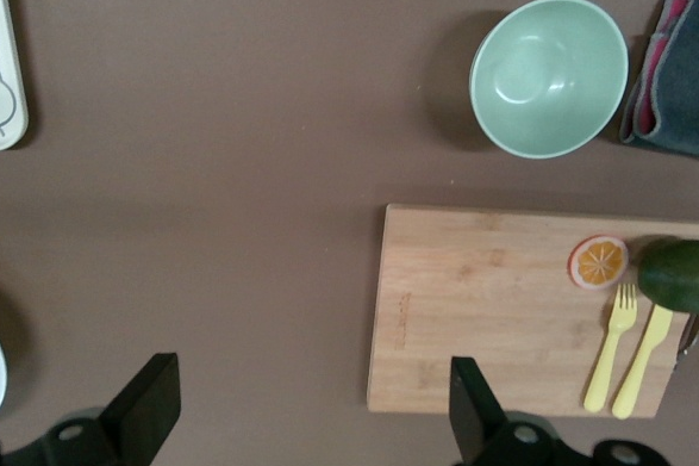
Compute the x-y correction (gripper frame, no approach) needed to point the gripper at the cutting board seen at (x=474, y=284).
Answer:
You'd move 13.6 centimeters to the right and 5.6 centimeters down.
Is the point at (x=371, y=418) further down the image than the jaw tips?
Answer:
Yes.
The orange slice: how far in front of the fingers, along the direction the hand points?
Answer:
27.2 centimeters or so.
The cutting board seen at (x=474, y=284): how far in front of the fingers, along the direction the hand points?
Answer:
28.1 centimeters or so.
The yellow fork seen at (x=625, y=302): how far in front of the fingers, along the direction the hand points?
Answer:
27.9 centimeters or so.
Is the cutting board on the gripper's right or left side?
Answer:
Going by the photo, right.
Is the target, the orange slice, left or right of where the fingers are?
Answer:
The orange slice? right.
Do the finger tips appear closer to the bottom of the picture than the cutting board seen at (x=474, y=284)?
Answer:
Yes.
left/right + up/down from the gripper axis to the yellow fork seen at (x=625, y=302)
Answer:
The alignment correction needed for the yellow fork seen at (x=625, y=302) in the tool frame is 28.7 centimeters to the right and 7.5 centimeters down.
